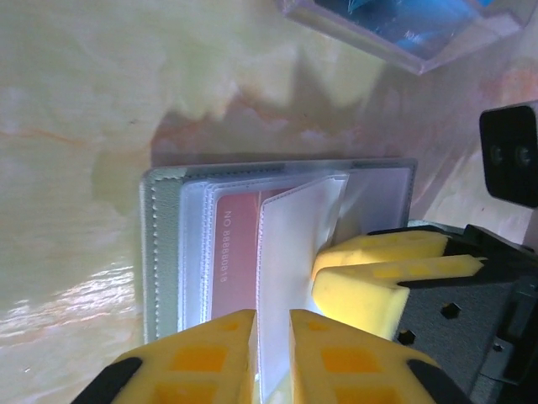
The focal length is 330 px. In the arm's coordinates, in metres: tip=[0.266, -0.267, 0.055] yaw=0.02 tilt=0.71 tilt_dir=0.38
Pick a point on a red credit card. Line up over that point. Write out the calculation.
Red credit card: at (237, 261)
Spot straight below the gripper: (214, 262)
Gap right in the picture ≈ 0.010 m
Gap up in the picture ≈ -0.002 m
Picture right, in the arm's axes = (cos(yaw), sin(yaw)) = (cos(0.02), sin(0.02)) = (1.000, 0.020)
Picture up, in the arm's axes = (-sin(yaw), cos(yaw)) = (-0.020, 1.000)
Move = gap right × picture right + gap up × picture up = 0.010 × (1.000, 0.020) + (-0.002) × (-0.020, 1.000) = (0.010, -0.002) m
Goal = tip + move = (0.266, -0.267) + (0.010, -0.002) = (0.276, -0.269) m
Length of the move = √(0.010² + (-0.002)²) = 0.010 m
Lined up already (within 0.02 m)? 0.010 < 0.02, so yes
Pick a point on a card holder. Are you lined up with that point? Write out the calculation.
Card holder: at (159, 253)
Spot straight below the gripper: (214, 262)
Gap right in the picture ≈ -0.019 m
Gap up in the picture ≈ 0.007 m
Picture right, in the arm's axes = (cos(yaw), sin(yaw)) = (cos(0.02), sin(0.02)) = (1.000, 0.020)
Picture up, in the arm's axes = (-sin(yaw), cos(yaw)) = (-0.020, 1.000)
Move = gap right × picture right + gap up × picture up = -0.019 × (1.000, 0.020) + 0.007 × (-0.020, 1.000) = (-0.019, 0.007) m
Goal = tip + move = (0.266, -0.267) + (-0.019, 0.007) = (0.247, -0.260) m
Length of the move = √((-0.019)² + 0.007²) = 0.02025 m
Lined up (within 0.02 m)? 0.02025 ≥ 0.02, so no
